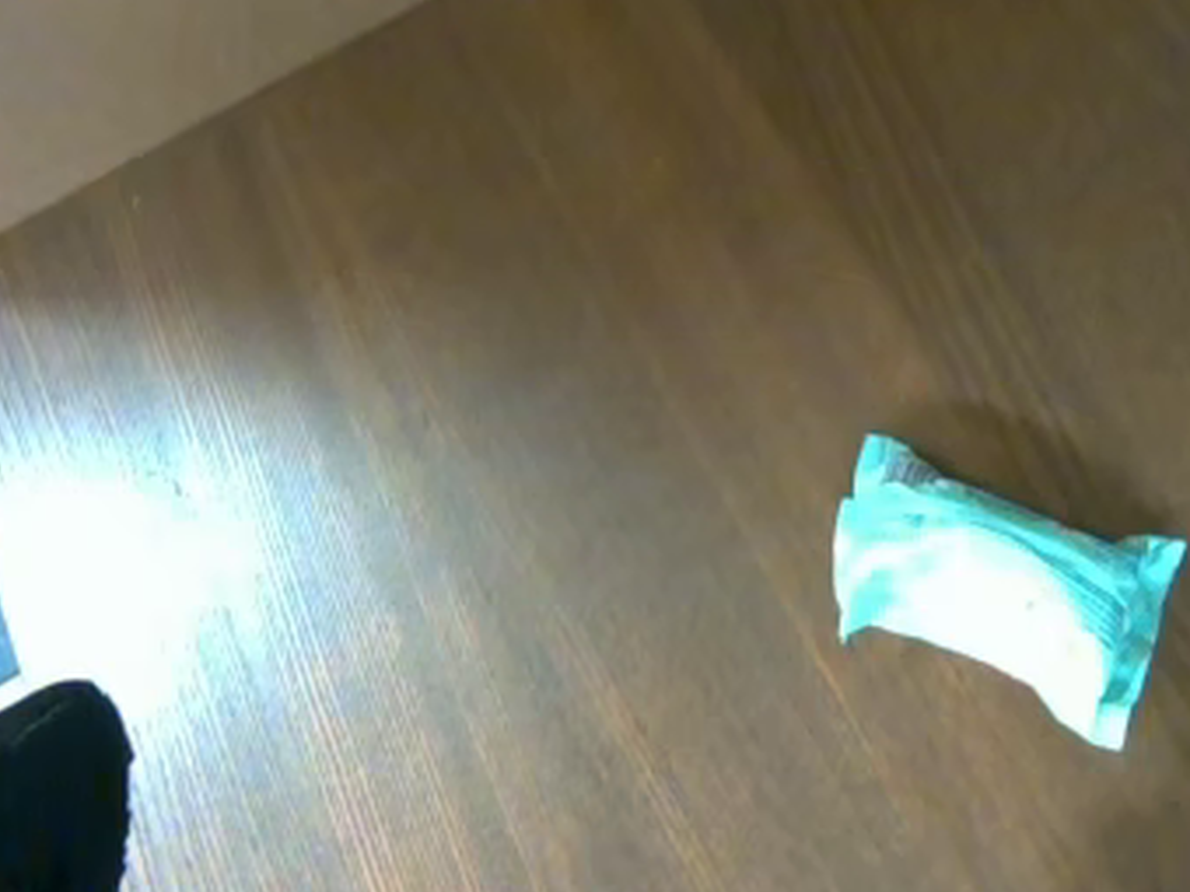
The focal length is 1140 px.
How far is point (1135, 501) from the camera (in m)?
0.429
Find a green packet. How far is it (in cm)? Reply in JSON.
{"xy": [974, 578], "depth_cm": 38.8}
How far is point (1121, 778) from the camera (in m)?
0.397
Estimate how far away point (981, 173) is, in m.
0.483
